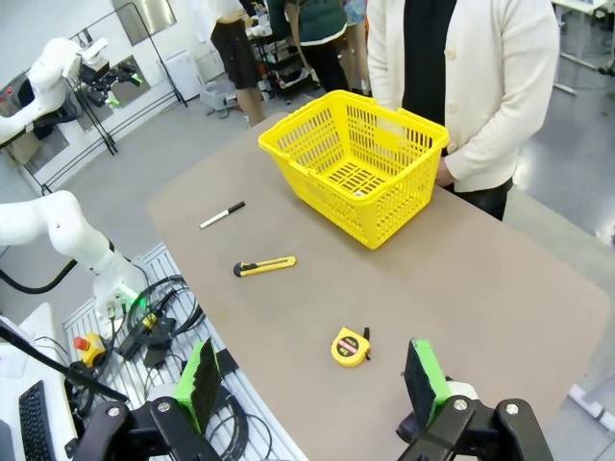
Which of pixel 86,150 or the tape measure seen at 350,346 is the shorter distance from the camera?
The tape measure seen at 350,346 is in front.
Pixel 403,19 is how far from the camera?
649 mm from the camera.
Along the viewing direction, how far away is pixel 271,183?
It's about 950 mm away.
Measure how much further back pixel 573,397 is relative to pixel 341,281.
373 mm more distance.
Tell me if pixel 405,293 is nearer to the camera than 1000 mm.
yes
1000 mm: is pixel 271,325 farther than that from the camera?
no
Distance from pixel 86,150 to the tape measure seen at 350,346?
About 4347 mm.
